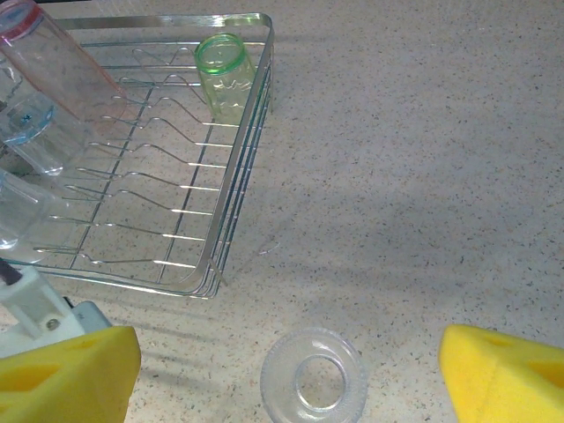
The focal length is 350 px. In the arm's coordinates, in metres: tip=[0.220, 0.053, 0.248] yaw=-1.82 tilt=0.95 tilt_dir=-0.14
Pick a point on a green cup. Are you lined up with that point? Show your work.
Green cup: pixel (225, 71)
Where the gripper would land, going straight down: (330, 379)
Offset right in the image ≈ -0.084 m
Offset up in the image ≈ 0.285 m
Image right, in the arm's axes = (cos(yaw), sin(yaw)) = (cos(-1.82), sin(-1.82)) = (-0.247, -0.969)
Image up, in the arm's axes = (-sin(yaw), cos(yaw)) = (0.969, -0.247)
Move = offset right × image right + offset up × image up = -0.084 × (-0.247, -0.969) + 0.285 × (0.969, -0.247) = (0.297, 0.011) m
New position = tip + move = (0.220, 0.053) + (0.297, 0.011) = (0.517, 0.064) m
Distance to move = √(0.297² + 0.011²) = 0.297 m
Lined up (within 0.02 m)? 0.297 ≥ 0.02, so no
